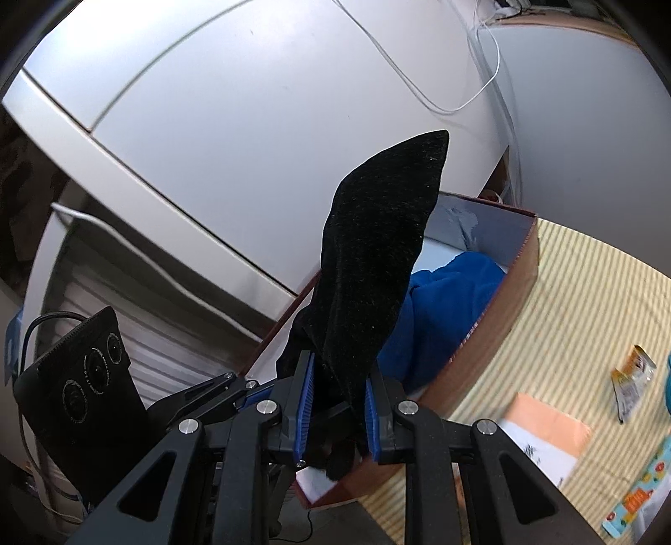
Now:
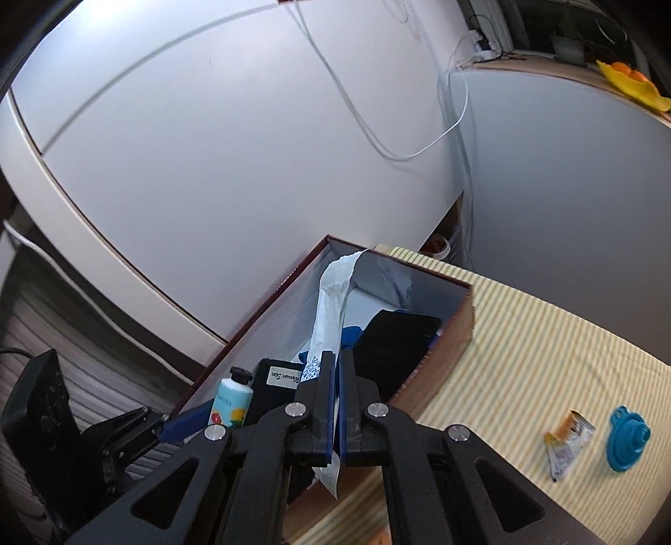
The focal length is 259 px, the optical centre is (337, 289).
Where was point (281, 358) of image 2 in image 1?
hidden
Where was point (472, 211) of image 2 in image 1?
[520, 165]
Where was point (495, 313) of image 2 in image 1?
[556, 252]
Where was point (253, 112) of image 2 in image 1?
[303, 73]
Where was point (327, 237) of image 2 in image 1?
hidden
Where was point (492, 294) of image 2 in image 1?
[552, 235]
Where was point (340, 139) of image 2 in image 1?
[388, 94]
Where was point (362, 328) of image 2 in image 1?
[431, 271]
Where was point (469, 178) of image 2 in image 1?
[512, 132]
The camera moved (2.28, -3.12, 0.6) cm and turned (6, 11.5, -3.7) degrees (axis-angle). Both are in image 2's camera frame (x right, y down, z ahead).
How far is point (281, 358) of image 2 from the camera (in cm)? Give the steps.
Same point in image 1: hidden, so can't triangulate
Estimated depth: about 33.2 cm
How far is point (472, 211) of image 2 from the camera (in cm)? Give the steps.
Same point in image 1: (520, 165)
Lens distortion: too large to triangulate
Estimated depth: about 62.3 cm
